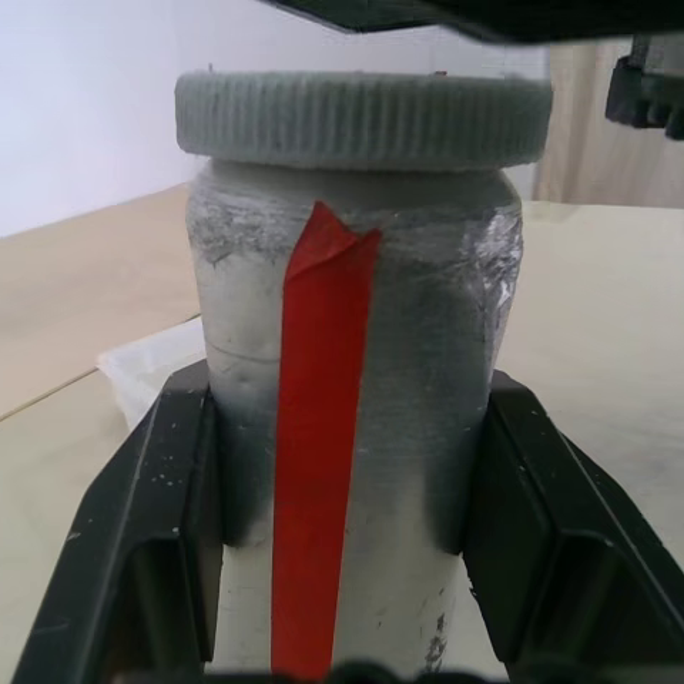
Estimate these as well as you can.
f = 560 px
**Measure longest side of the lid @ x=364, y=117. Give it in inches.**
1.7 inches

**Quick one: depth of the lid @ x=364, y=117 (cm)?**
5.8 centimeters

